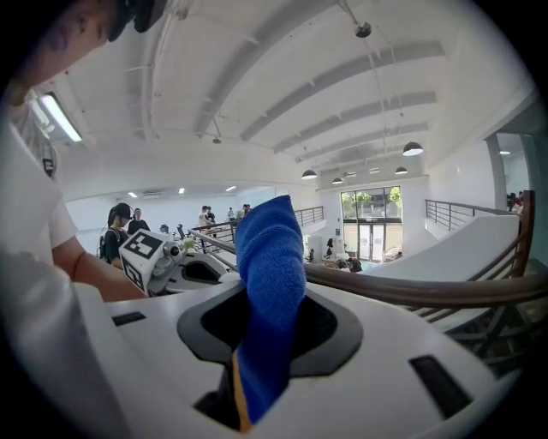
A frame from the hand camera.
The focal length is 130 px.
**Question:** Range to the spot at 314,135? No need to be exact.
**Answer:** I'd estimate 367 centimeters.

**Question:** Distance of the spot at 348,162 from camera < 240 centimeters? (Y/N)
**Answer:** N

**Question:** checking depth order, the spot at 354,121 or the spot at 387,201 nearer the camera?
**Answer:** The spot at 354,121, it seems.

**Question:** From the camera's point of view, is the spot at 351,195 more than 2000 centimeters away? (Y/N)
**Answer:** N

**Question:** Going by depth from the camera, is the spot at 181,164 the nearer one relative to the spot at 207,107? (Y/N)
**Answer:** N

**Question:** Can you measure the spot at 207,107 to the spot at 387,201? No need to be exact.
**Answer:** Looks like 822 centimeters.

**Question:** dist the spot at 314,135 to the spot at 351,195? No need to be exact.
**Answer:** roughly 466 centimeters

